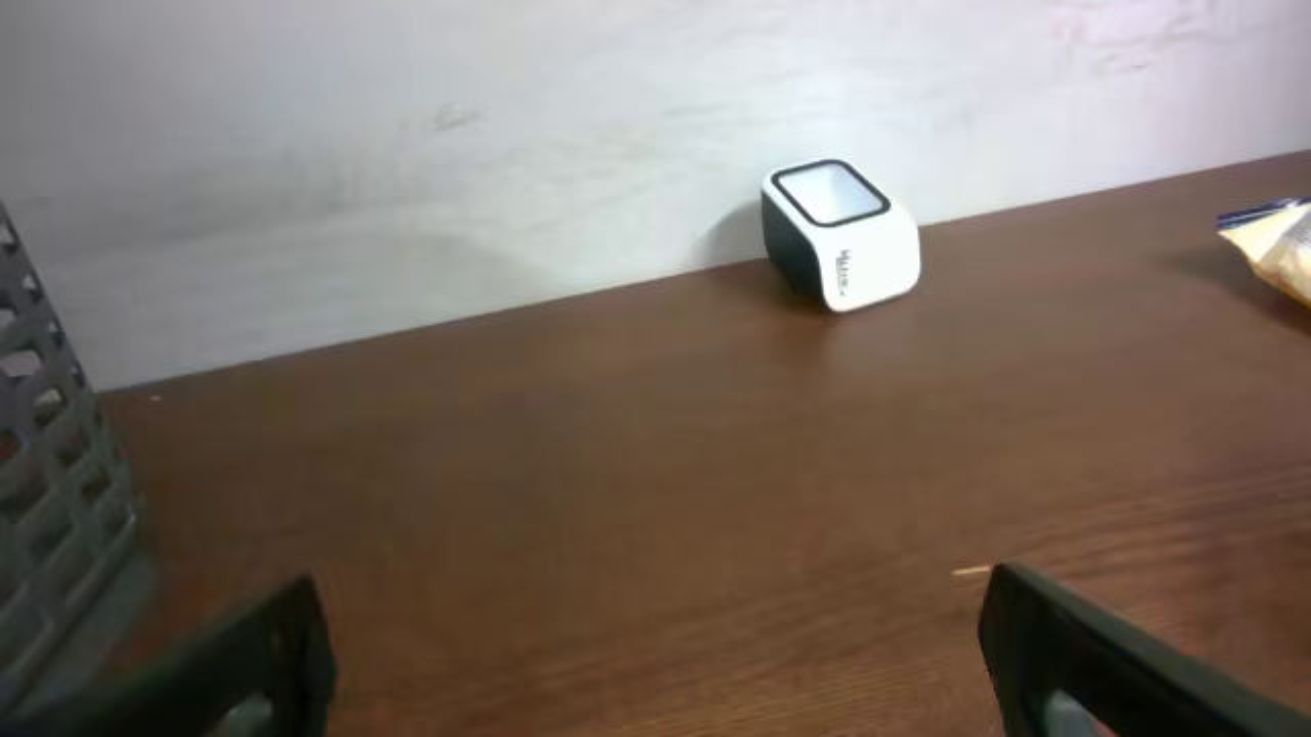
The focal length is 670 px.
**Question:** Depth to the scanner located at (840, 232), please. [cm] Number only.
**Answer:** 50.4

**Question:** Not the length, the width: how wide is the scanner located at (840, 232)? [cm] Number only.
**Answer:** 12.2

